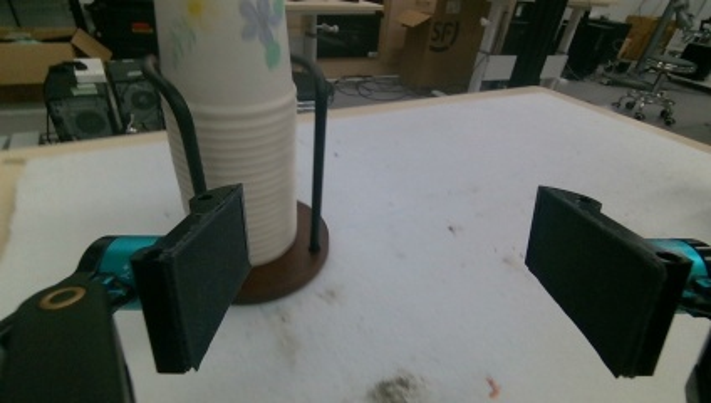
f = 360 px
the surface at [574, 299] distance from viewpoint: 0.08 m
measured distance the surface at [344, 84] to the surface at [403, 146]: 2.35 m
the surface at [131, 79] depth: 1.39 m
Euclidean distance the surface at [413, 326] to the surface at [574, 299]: 0.15 m
